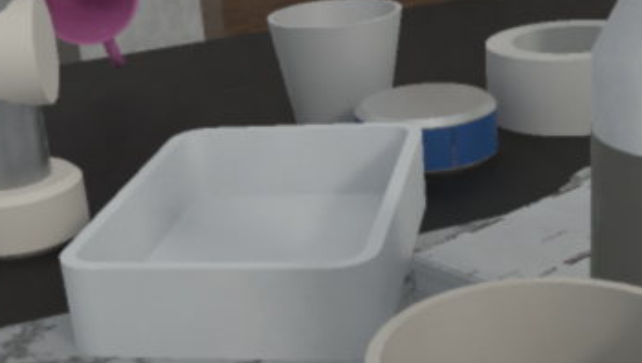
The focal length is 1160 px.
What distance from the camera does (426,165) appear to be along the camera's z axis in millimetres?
676

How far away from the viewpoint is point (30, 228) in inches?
24.02

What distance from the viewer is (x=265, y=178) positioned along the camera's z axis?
2.177ft

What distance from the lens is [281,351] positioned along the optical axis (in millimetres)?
482

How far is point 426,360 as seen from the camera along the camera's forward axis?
264 mm

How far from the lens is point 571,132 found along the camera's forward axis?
72.9 cm
